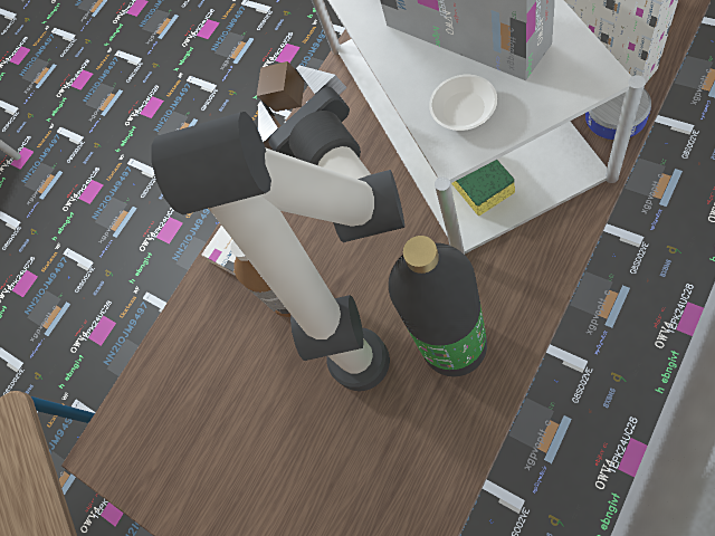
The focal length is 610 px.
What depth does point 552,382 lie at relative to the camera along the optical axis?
59.39 inches

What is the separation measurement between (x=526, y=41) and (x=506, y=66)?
0.06m

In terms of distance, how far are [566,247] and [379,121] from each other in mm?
357

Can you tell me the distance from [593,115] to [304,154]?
17.63 inches

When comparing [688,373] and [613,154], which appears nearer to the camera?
[613,154]

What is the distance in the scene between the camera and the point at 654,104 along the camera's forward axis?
882 millimetres

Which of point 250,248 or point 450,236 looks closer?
point 250,248

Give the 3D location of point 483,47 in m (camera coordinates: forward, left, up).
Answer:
(0.701, -0.144, 0.253)

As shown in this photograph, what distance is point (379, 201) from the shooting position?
0.61 meters

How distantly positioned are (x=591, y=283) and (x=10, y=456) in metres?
1.40

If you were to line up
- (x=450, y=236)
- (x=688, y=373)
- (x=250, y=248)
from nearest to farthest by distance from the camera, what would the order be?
(x=250, y=248)
(x=450, y=236)
(x=688, y=373)

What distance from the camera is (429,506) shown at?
750 millimetres

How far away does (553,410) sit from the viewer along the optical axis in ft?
4.87

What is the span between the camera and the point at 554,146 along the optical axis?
886 mm

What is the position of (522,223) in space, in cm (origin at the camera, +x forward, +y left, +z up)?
(86.1, -23.3, 6.2)

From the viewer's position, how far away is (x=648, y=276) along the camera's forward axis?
1.55m

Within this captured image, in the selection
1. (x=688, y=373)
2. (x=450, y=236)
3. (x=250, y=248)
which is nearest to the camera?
(x=250, y=248)

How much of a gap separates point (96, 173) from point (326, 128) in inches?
67.83

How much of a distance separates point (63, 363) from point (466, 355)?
1550 mm

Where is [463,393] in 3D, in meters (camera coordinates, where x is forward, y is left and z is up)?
(0.792, -0.137, -0.163)

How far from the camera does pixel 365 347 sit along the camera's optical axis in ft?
2.52

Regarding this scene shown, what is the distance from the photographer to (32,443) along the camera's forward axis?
1269 millimetres

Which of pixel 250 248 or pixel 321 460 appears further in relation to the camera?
pixel 321 460
